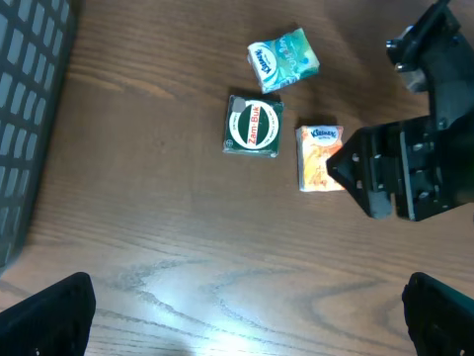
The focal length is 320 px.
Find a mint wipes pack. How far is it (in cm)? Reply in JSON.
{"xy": [281, 58], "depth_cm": 35.8}
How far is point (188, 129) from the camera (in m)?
0.378
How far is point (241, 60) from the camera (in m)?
0.389
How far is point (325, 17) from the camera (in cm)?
40.3
